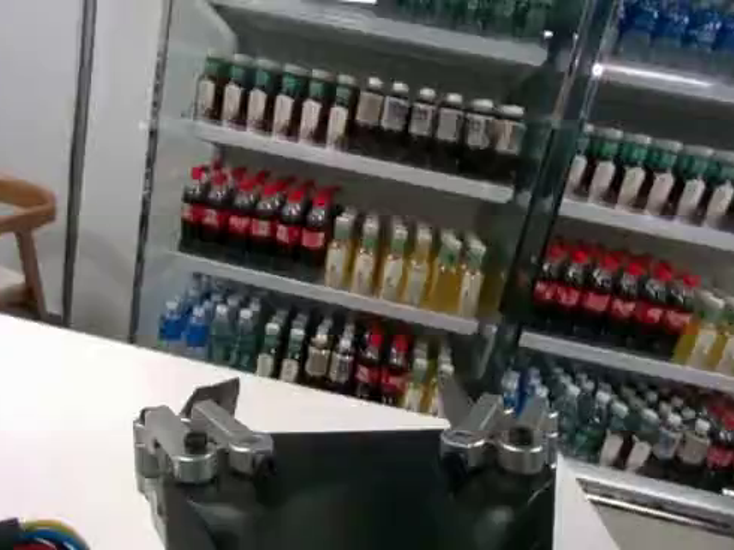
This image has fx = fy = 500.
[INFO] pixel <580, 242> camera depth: 1.6m
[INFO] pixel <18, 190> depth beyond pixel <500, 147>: 0.3m
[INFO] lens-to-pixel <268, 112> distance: 1.3m
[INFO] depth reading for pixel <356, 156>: 1.3m
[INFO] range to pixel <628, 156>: 1.3m
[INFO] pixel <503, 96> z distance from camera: 1.6m
